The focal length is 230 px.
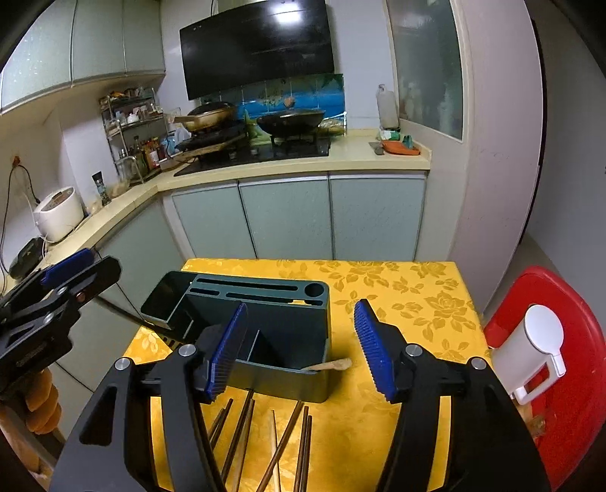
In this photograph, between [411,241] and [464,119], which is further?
[411,241]

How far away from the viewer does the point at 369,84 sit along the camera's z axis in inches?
40.36

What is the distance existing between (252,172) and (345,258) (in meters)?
0.552

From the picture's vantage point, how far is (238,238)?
106.7 cm

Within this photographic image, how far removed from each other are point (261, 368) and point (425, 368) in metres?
0.189

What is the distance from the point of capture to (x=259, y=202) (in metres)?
0.941

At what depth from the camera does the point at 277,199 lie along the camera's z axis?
0.922 meters

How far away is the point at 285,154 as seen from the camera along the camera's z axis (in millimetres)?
944

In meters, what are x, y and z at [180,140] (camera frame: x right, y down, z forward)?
(-0.768, -0.686, 1.230)

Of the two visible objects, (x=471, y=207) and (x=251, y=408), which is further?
(x=471, y=207)

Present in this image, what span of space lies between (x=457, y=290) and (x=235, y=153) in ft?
3.406

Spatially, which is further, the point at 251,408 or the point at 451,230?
the point at 451,230

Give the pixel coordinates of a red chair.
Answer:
[563,383]

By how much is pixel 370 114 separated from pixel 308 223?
777mm

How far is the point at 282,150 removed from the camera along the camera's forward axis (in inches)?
39.75

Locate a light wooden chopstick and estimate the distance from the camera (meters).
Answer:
(330,365), 0.171 meters

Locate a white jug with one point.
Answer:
[530,352]

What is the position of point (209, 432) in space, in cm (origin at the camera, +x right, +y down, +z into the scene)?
(-12.6, 25.3, 22.9)

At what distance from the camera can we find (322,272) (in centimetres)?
48.1

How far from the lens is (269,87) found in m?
1.104
